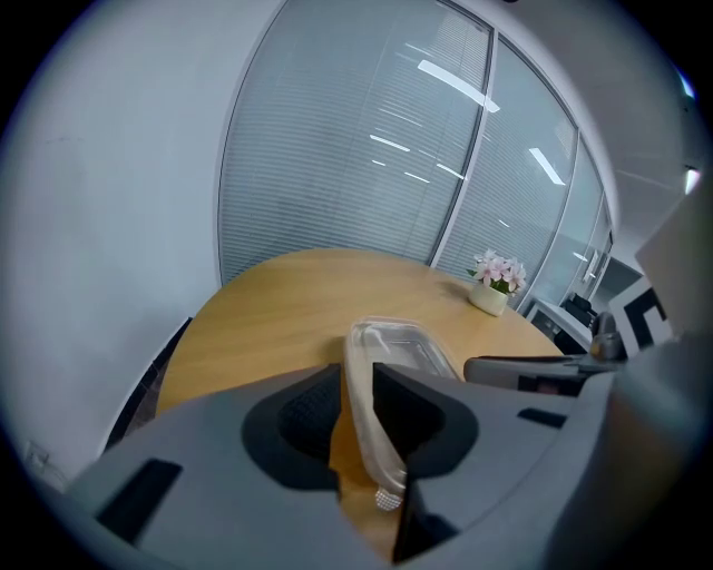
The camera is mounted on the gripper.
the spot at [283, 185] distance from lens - 58 cm.
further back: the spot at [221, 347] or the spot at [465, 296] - The spot at [465, 296].
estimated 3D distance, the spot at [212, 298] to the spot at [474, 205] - 102 cm.
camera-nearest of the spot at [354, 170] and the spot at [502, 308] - The spot at [502, 308].
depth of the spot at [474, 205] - 68 cm.
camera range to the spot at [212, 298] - 21 cm.
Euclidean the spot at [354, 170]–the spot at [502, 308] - 71 cm.
